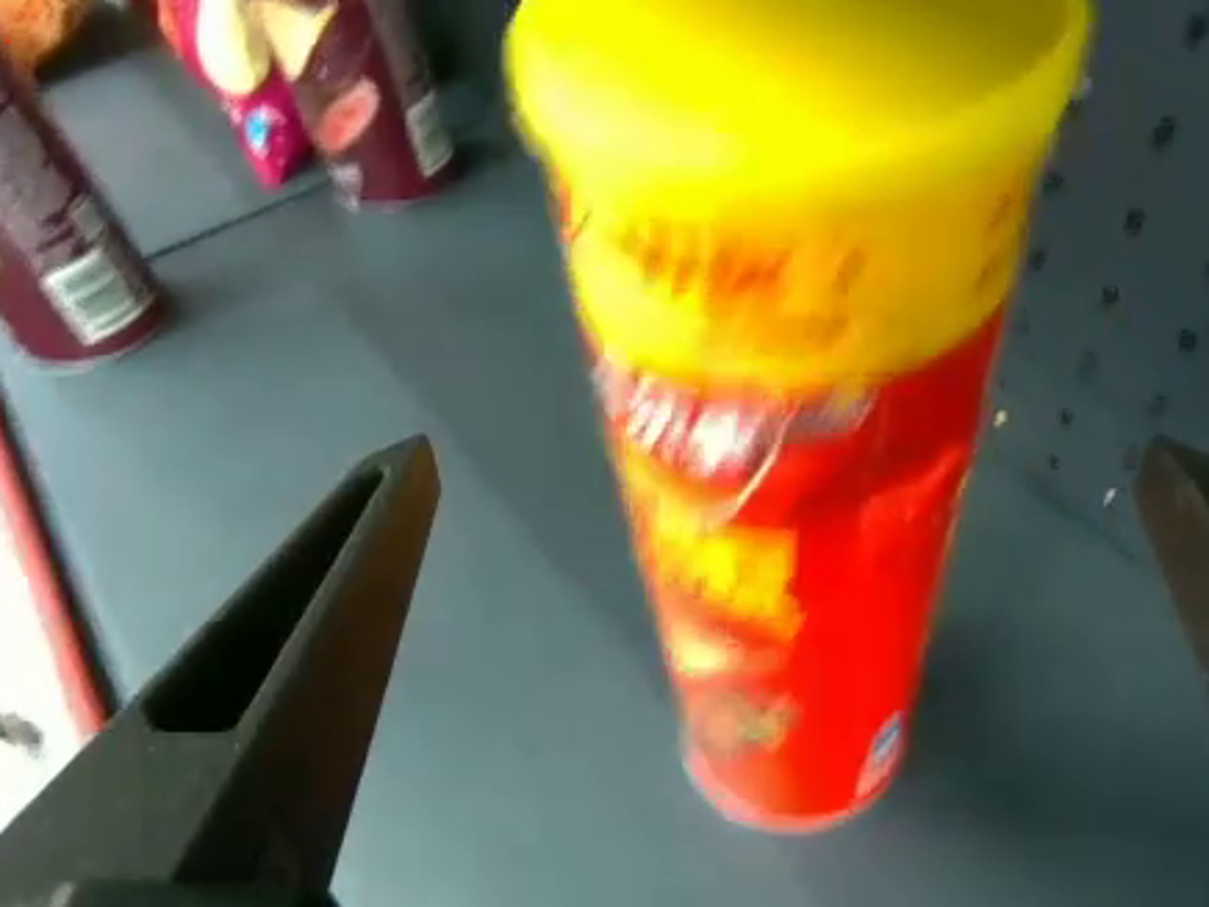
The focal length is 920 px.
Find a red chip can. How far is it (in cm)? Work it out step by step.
Position in the image: (348, 59)
Edge pixels: (301, 114), (423, 62)
Span in pixels = √((423 − 301)² + (114 − 62)²) = 133 px
True span ≈ 6.3 cm
Distance = focal length × true span ÷ span in pixels = 920 × 6.3 ÷ 133 = 43.6 cm
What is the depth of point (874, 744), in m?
0.23
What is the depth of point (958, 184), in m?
0.10
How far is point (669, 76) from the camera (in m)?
0.10
